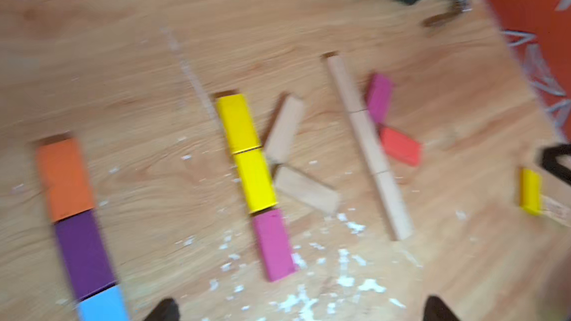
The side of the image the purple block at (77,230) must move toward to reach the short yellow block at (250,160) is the right.
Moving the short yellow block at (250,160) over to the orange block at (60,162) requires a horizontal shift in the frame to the left.
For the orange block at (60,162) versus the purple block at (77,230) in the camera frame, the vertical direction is up.
